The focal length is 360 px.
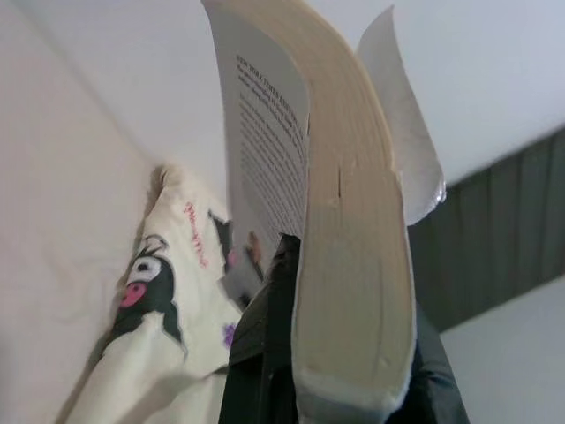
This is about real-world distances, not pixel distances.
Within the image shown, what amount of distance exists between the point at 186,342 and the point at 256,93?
1.653 feet

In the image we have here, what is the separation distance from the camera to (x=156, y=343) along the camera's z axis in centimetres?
46.6

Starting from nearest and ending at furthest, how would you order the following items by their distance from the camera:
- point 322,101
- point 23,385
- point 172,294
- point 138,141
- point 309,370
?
point 309,370, point 322,101, point 23,385, point 172,294, point 138,141

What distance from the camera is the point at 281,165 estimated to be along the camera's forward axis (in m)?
0.13

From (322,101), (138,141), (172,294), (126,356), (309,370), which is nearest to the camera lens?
(309,370)

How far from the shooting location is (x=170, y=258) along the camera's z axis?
0.62 metres

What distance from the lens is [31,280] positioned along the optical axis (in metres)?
0.39

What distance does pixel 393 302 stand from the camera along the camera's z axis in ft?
0.20

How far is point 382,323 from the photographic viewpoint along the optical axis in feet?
0.20

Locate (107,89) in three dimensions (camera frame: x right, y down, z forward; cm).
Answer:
(-39.9, -27.2, 79.6)

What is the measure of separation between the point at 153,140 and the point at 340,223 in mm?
893

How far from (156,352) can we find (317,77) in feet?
1.50

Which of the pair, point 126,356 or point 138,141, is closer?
point 126,356

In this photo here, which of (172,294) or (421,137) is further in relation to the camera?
(172,294)

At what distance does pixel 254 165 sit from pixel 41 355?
35.7 cm

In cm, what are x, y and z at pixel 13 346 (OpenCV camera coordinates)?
(-26.0, 12.8, 34.0)

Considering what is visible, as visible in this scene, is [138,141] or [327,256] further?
[138,141]

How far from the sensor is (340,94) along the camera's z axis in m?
0.09

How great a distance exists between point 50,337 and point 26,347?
0.03m

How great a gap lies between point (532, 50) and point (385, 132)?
1.09m

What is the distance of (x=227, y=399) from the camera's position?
0.225 feet

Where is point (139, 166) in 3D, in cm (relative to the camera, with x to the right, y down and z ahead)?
(-33.9, -10.4, 82.6)

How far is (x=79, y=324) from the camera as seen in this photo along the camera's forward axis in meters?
0.43
